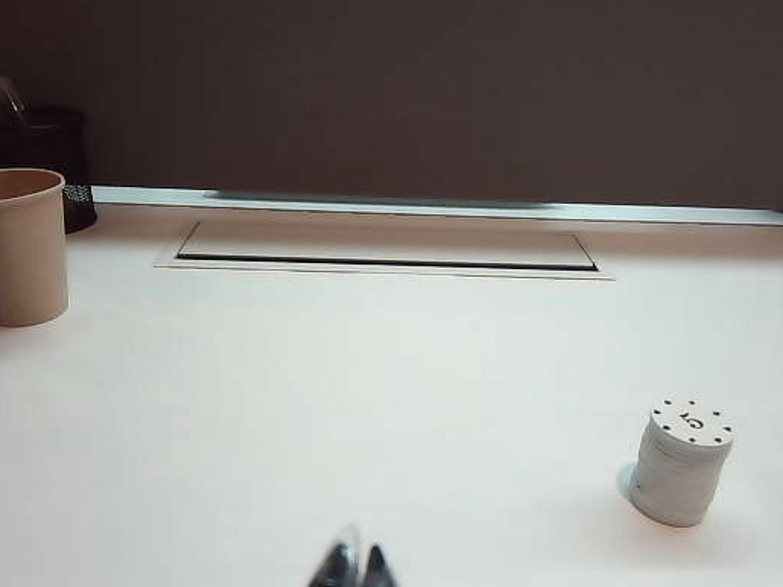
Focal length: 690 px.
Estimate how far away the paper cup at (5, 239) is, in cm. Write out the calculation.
Real span: about 11.1 cm
Opposite edges: (5, 169), (5, 326)
Apparent span = 326 - 169 = 157 px
Distance = focal length * real span / apparent span = 690 * 11.1 / 157 = 48.8 cm
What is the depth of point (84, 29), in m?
0.624
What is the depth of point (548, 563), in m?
0.314
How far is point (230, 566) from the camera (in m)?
0.302
